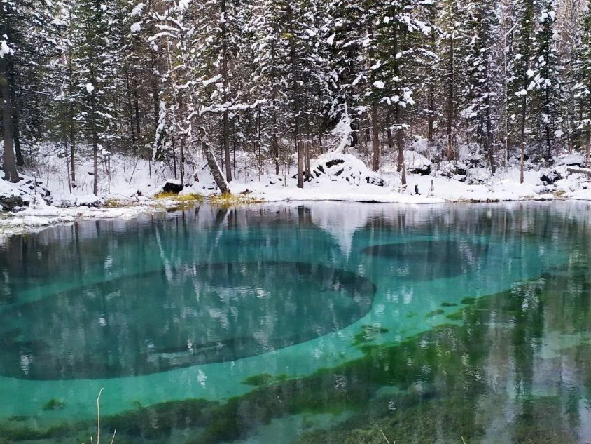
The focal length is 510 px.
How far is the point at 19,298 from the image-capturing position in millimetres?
12252

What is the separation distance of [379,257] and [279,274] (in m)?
3.34

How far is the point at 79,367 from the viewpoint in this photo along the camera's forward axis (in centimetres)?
844

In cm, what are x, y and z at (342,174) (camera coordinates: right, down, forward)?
(316, -311, 3320)

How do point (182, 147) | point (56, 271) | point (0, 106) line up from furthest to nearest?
point (182, 147) → point (0, 106) → point (56, 271)

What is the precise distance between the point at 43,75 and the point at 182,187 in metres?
9.73

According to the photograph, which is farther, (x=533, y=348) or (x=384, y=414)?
(x=533, y=348)

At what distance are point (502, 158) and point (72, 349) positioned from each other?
35.6m

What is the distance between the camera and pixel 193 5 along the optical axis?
3313 cm

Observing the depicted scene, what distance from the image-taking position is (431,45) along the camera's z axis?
103 feet

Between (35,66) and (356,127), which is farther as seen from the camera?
(356,127)

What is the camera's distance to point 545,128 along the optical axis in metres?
35.2

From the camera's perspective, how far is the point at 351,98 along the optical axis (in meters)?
34.9

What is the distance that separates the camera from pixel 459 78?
120ft

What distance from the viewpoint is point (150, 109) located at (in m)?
41.4

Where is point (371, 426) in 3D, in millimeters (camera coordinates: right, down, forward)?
(938, 2490, 6118)

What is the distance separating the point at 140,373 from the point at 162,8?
2971cm

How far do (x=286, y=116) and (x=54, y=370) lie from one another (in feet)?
95.5

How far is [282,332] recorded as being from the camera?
9715 mm

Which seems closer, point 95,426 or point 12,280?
point 95,426

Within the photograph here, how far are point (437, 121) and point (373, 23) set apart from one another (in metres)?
11.2

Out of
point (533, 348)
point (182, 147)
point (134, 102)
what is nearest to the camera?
point (533, 348)

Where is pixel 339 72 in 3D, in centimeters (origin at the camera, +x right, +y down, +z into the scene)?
(322, -1051, 3594)
